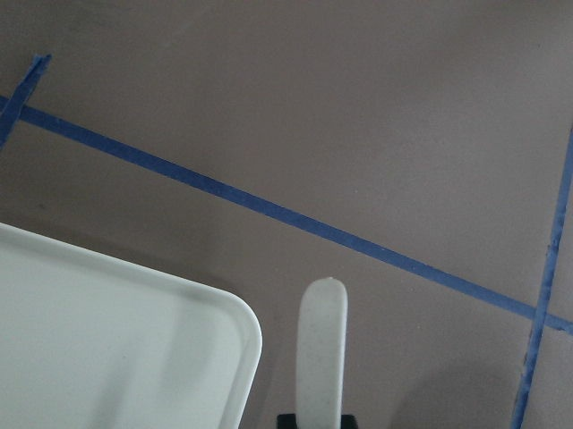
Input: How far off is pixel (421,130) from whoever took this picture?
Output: 0.321 m
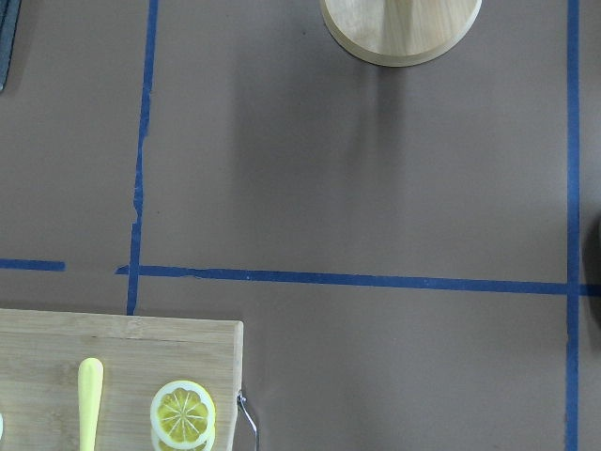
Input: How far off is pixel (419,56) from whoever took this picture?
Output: 0.401 m
